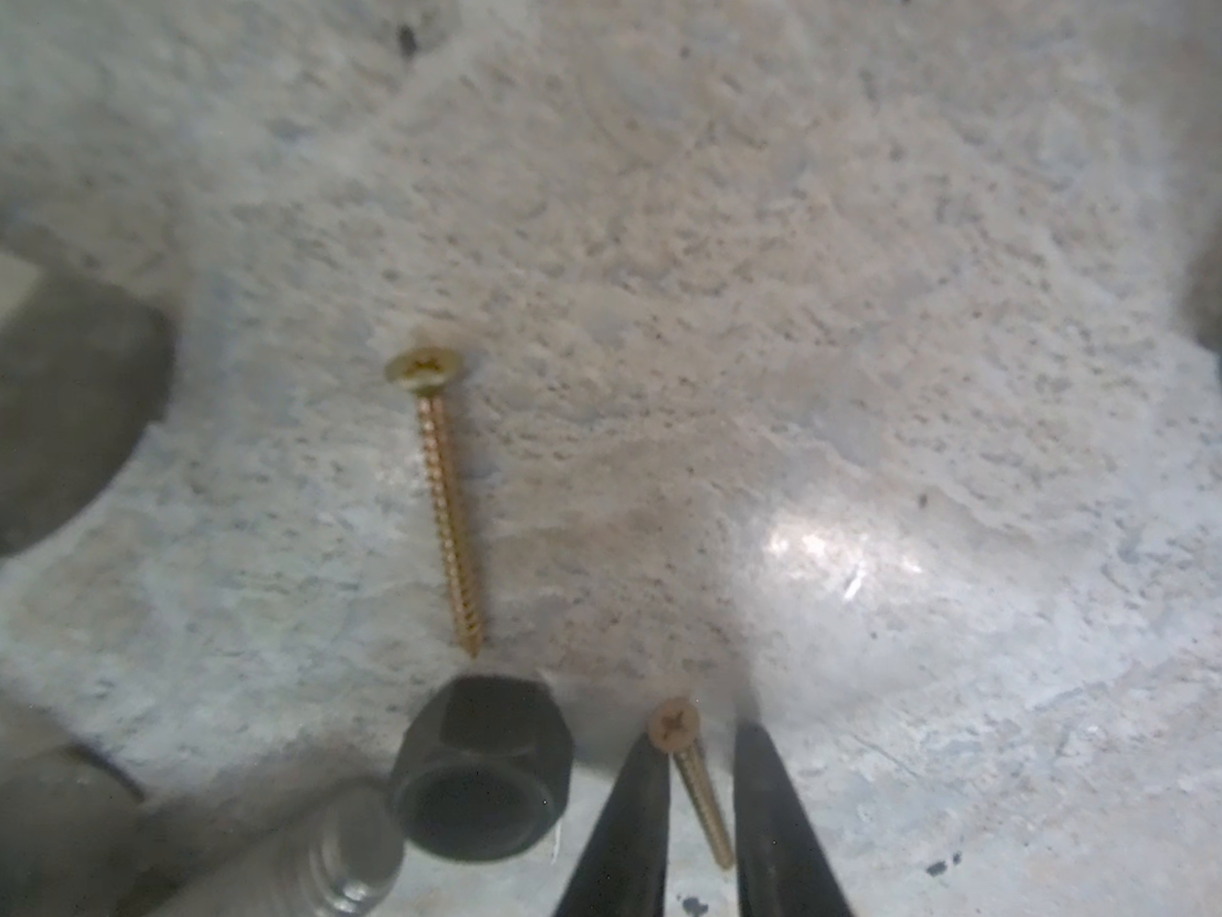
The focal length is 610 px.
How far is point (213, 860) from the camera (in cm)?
9.6
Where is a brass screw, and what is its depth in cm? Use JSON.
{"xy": [424, 369], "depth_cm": 6.3}
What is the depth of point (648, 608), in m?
0.084
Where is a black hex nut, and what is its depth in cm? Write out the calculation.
Location: (485, 759)
Edges: (398, 757), (568, 780)
Apparent size = √((568 − 398)² + (780 − 757)²) = 172 px
Actual size ≈ 2.2 cm
Depth = focal length × actual size ÷ apparent size = 610 × 2.2 ÷ 172 = 7.8 cm
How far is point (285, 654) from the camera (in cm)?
8.1
